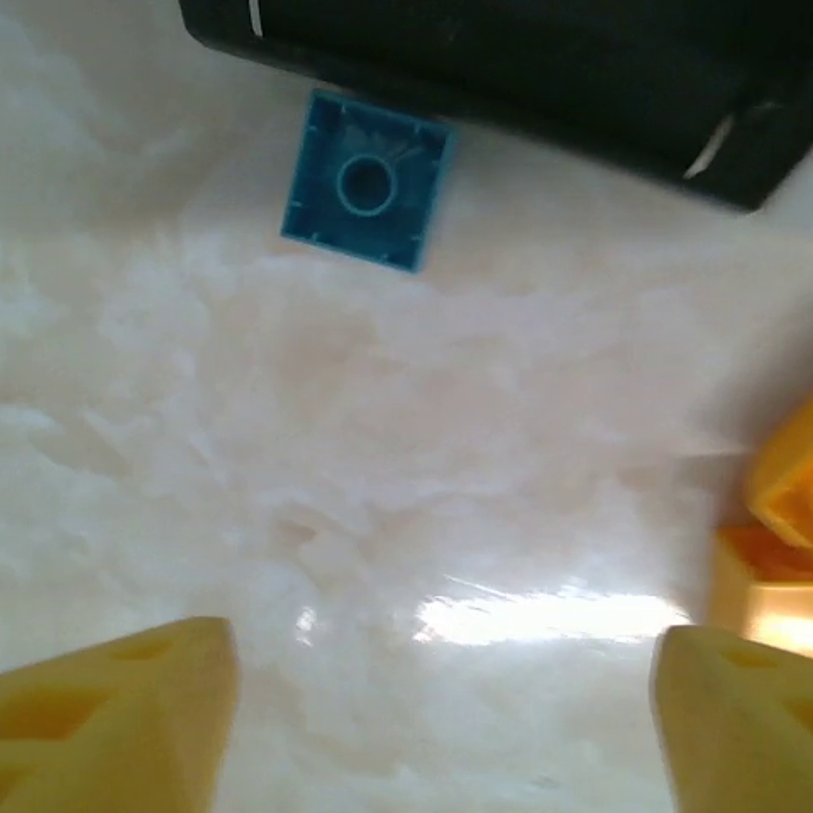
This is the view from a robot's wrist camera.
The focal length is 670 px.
Q: how much up/down does the arm need to go, in the end effector's frame, to face the black bin at (554,68) straight on
Measure in centimeters. No need to be exact. Leave out the unit. Use signs: + is up.
A: 8
Q: How far would the fingers have to move in a straight line to touch the blue brick at (365,182)? Measure in centimeters. No need to be exact. Leave out the unit.
A: 10
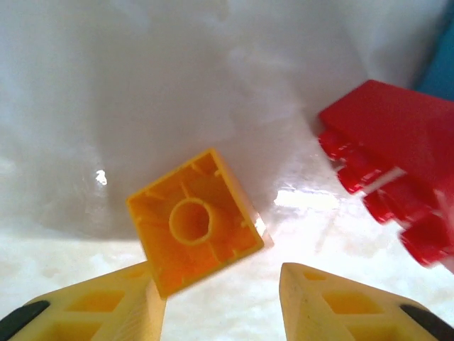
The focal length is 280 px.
Q: how much up/down does the arm need to go, in the end effector's frame, to face the yellow brick at (195,231) straight on
Measure in centimeters. No need to be exact. Leave out the unit. Use signs: + is up.
A: 2
Q: How far would the fingers have to move in a straight line to touch the red brick at (396,149)? Measure in centimeters. No need to be exact. Leave out the unit.
A: 6
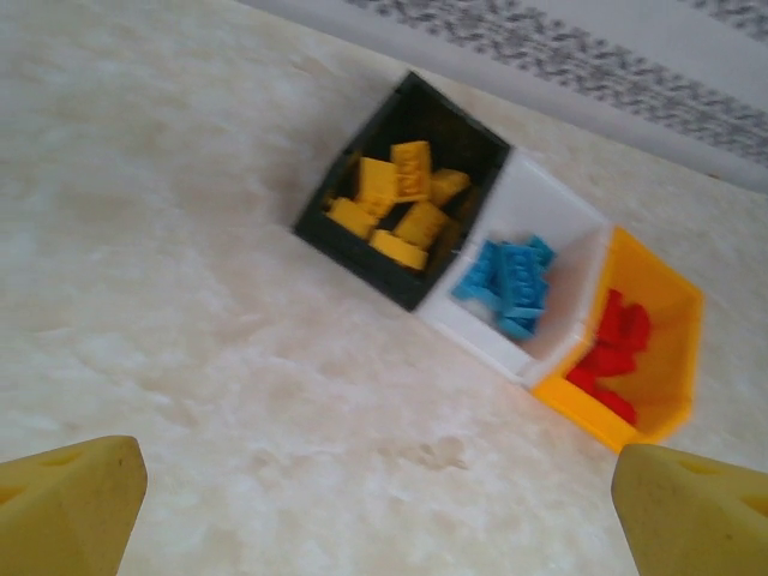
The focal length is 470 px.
Q: How far would the fingers have to move in a straight line to touch the yellow bricks at (391,195)? Measure in centimeters. No need to be exact. Leave out the unit.
A: 35
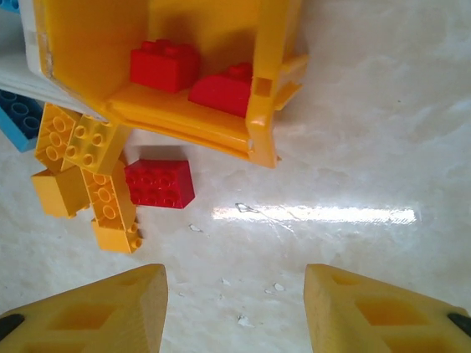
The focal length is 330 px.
Q: How far would the fingers have to move in a straight line to touch the red brick? Measure in centimeters. No need to be exact. Leave out the unit.
A: 16
